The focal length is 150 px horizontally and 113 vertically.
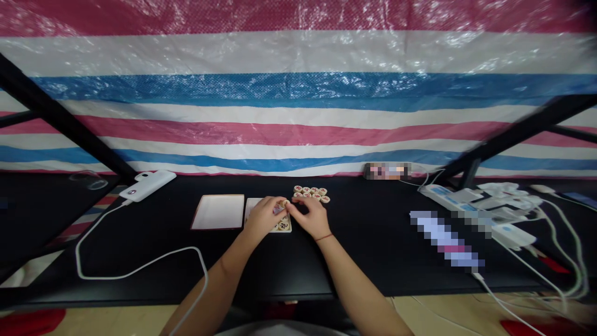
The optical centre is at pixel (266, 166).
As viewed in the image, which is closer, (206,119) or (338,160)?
(206,119)

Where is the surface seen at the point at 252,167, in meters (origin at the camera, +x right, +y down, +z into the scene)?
(-0.044, 0.003, 0.458)

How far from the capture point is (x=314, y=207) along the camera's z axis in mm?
335

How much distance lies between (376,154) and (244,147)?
0.44 meters

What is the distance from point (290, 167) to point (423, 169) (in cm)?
52.4

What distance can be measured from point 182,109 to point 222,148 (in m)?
0.14

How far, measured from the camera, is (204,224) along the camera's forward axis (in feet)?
1.25

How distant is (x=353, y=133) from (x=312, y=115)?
0.13 metres

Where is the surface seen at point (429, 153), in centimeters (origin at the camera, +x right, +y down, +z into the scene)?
(55.9, -6.3, 50.5)

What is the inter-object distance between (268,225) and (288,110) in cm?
33.6

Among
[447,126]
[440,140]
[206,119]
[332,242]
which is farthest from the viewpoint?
[440,140]

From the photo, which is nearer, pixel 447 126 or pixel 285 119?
pixel 285 119

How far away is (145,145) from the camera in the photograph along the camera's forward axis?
1.300ft

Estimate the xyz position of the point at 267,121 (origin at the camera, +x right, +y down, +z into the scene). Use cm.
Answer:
(0.3, -14.5, 35.2)

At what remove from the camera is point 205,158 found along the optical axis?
0.45 meters

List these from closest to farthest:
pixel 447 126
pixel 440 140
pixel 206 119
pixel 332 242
1. pixel 332 242
2. pixel 206 119
3. pixel 447 126
4. pixel 440 140

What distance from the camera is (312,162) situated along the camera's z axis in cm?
46.5

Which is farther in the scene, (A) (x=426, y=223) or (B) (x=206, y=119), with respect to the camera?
(A) (x=426, y=223)

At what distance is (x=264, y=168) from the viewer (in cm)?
46.3

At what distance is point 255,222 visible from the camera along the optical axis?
31.5 cm

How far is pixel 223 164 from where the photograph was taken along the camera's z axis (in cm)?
46.3

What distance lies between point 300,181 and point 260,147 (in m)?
0.33

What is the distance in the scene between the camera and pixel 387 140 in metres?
0.40
